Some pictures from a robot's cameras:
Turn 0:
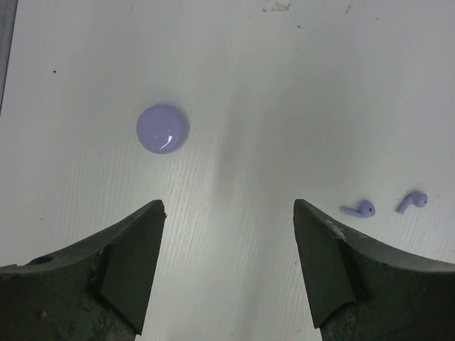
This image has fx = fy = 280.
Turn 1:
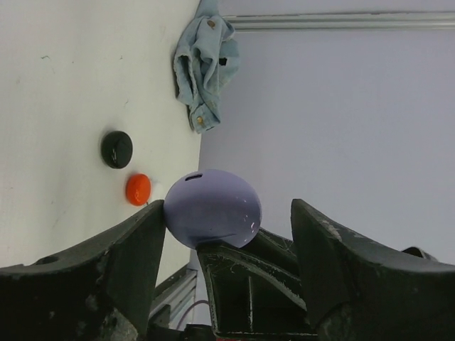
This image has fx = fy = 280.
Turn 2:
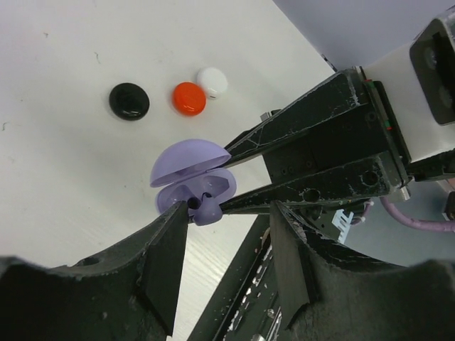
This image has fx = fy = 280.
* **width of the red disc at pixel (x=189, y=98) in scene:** 4.8 cm.
